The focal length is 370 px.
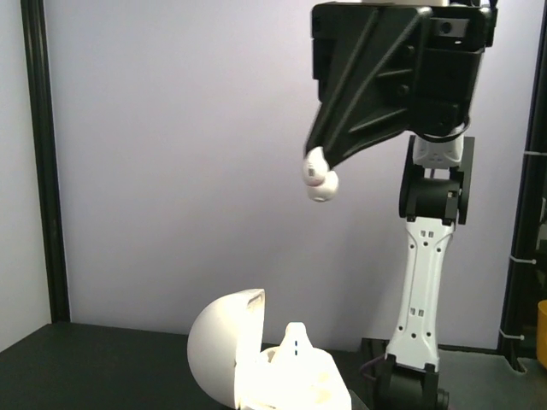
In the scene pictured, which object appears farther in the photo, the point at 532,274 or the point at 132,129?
the point at 132,129

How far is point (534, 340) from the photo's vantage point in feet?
2.357

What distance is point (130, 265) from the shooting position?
2.872 feet

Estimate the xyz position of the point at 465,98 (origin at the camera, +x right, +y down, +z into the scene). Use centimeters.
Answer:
(10.7, -5.9, 20.1)

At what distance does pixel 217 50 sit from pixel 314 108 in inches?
9.06

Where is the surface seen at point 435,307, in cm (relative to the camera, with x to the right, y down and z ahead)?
(20.2, 12.9, 45.1)

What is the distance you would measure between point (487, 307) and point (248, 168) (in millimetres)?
578

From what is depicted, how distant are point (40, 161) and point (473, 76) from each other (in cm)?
89.0

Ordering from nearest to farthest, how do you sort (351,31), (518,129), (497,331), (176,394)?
(351,31), (176,394), (518,129), (497,331)

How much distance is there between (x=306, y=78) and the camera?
2.419 ft

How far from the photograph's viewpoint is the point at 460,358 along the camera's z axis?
731mm

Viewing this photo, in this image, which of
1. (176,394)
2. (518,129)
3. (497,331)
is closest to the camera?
(176,394)

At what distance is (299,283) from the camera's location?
2.655 ft

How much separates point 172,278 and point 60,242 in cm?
27.7

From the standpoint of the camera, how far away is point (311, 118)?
2.458ft

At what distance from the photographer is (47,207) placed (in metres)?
0.856

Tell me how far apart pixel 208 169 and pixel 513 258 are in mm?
646

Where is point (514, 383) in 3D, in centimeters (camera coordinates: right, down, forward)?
(44.1, 32.7, 64.9)

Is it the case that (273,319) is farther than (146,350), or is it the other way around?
(273,319)

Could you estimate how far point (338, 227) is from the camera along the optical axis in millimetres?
775

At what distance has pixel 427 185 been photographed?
491mm

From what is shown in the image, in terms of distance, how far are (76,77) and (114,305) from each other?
0.522 m

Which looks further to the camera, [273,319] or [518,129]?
[273,319]
